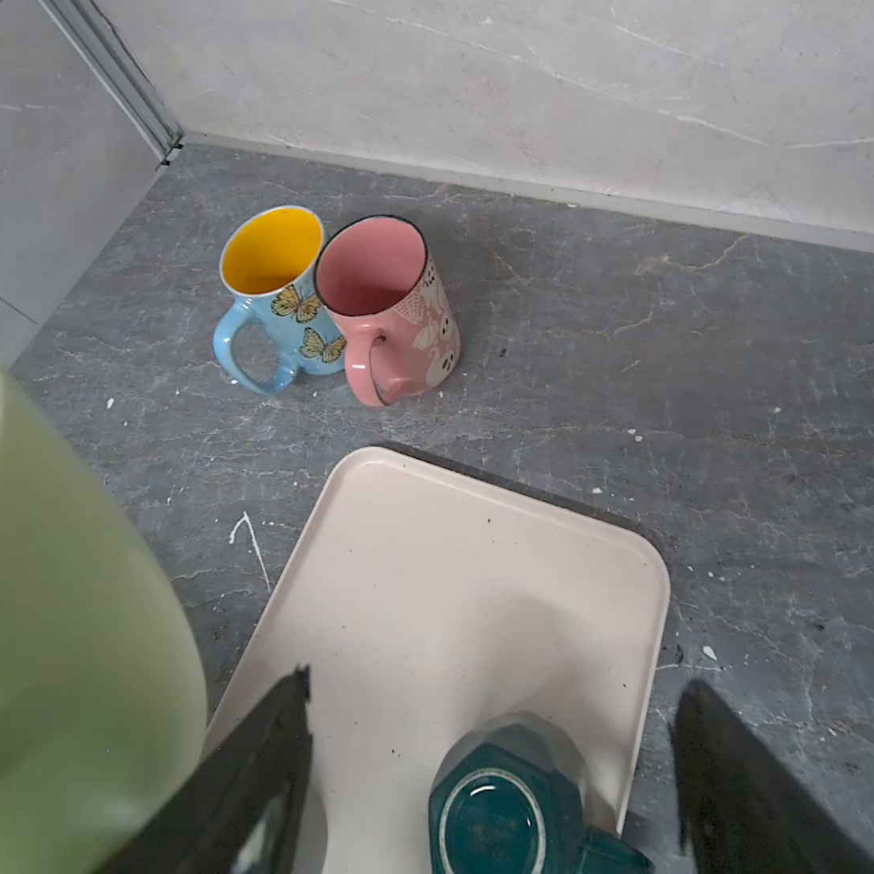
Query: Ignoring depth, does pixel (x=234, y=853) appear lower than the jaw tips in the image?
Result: Yes.
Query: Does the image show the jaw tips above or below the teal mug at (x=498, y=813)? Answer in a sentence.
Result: The jaw tips appear above the teal mug at (x=498, y=813) in the image.
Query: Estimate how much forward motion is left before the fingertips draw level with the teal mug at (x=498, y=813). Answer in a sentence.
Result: That'd be 71mm.
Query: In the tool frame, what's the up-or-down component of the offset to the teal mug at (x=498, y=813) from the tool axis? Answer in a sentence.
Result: Nudge it 169mm down.
